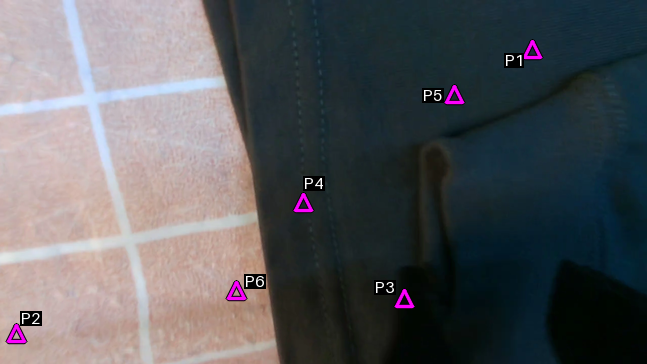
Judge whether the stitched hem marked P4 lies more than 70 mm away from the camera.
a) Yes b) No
a) Yes
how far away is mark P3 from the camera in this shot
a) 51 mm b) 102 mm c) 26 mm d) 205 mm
b) 102 mm
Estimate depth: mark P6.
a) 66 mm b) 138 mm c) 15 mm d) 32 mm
b) 138 mm
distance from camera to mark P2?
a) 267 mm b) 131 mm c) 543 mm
b) 131 mm
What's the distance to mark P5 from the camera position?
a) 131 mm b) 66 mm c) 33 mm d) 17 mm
a) 131 mm
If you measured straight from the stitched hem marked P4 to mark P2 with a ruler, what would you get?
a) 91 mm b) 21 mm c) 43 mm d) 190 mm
a) 91 mm
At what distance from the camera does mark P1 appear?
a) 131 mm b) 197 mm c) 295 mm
a) 131 mm
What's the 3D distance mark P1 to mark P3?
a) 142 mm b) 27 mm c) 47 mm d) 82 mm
d) 82 mm
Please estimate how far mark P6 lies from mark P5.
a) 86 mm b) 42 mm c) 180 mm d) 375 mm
a) 86 mm
